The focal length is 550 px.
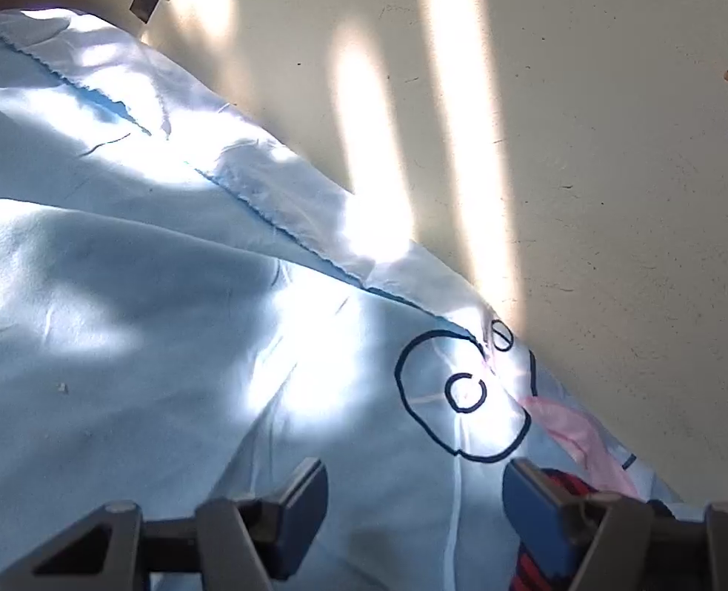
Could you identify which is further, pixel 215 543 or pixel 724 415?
pixel 724 415

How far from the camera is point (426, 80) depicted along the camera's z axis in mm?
298

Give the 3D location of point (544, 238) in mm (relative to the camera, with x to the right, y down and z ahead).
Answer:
(110, -36, 327)

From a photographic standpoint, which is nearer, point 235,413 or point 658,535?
point 658,535

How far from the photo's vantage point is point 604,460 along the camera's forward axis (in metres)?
0.331

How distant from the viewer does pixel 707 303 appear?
31.4cm

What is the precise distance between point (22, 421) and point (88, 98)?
191 millimetres

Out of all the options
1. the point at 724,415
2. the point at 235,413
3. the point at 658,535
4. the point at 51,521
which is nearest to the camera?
the point at 658,535

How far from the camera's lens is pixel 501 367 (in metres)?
0.324

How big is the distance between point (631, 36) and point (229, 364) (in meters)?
0.262

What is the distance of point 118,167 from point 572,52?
0.239 metres

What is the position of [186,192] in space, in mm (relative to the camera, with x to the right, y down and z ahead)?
(-85, -49, 251)

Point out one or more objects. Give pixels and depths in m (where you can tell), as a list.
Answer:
- sweater (530, 571)
- light blue bed sheet (37, 315): 0.160 m
- cream wall (629, 56): 0.259 m

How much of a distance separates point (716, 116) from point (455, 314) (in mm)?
194

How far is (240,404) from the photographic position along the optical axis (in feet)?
0.624

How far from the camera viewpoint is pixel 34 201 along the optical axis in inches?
7.16

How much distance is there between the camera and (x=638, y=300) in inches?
12.89

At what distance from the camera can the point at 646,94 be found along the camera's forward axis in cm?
26.6
